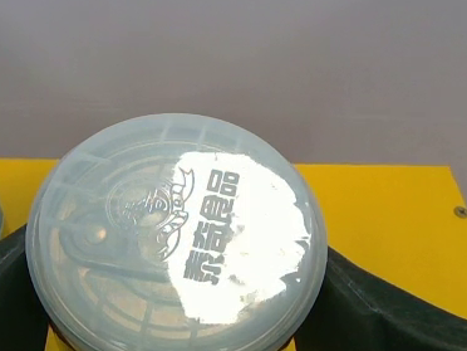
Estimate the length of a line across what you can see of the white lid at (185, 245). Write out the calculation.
True span ≈ 6.3 cm
Opposite edges: (31, 210), (321, 277)
Span in pixels = √((321 - 31)² + (277 - 210)²) = 298 px
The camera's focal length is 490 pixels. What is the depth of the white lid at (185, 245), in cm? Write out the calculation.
Depth = focal length · true span / span in pixels = 490 · 6.3 / 298 = 10.4 cm
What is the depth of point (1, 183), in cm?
28.8
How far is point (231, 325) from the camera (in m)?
0.092
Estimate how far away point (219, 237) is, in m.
0.103
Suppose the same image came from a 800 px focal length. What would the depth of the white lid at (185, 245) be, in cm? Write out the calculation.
Depth = focal length · true span / span in pixels = 800 · 6.3 / 298 = 16.9 cm
